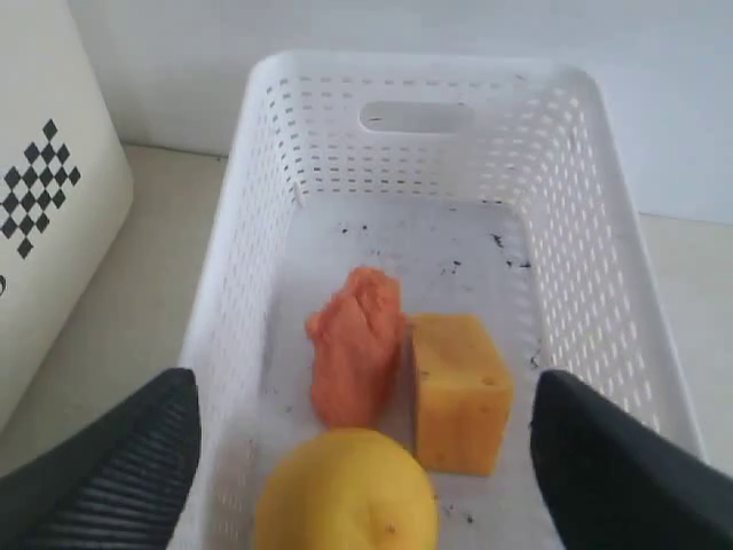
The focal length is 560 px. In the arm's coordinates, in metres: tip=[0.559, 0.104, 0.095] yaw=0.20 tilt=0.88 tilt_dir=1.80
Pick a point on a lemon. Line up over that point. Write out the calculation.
Lemon: pixel (349, 489)
Where the gripper would land: (370, 465)
Offset right in the picture ≈ -0.006 m
Offset up in the picture ≈ -0.007 m
Picture right, in the arm's axes = (cos(yaw), sin(yaw)) = (cos(0.20), sin(0.20)) = (0.980, 0.199)
Picture up, in the arm's axes = (-sin(yaw), cos(yaw)) = (-0.199, 0.980)
Move = offset right × picture right + offset up × picture up = -0.006 × (0.980, 0.199) + (-0.007) × (-0.199, 0.980) = (-0.004, -0.008) m
Goal = tip + move = (0.559, 0.104) + (-0.004, -0.008) = (0.555, 0.096) m
Length of the move = √((-0.004)² + (-0.008)²) = 0.009 m
Already lined up (within 0.02 m)? 0.009 < 0.02, so yes
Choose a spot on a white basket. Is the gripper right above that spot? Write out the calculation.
White basket: pixel (528, 243)
Where the gripper would land: (370, 465)
Offset right in the picture ≈ 0.081 m
Offset up in the picture ≈ 0.118 m
Picture right, in the arm's axes = (cos(yaw), sin(yaw)) = (cos(0.20), sin(0.20)) = (0.980, 0.199)
Picture up, in the arm's axes = (-sin(yaw), cos(yaw)) = (-0.199, 0.980)
Move = offset right × picture right + offset up × picture up = 0.081 × (0.980, 0.199) + 0.118 × (-0.199, 0.980) = (0.056, 0.132) m
Goal = tip + move = (0.559, 0.104) + (0.056, 0.132) = (0.615, 0.236) m
Length of the move = √(0.056² + 0.132²) = 0.143 m
Lined up (within 0.02 m)? 0.143 ≥ 0.02, so no
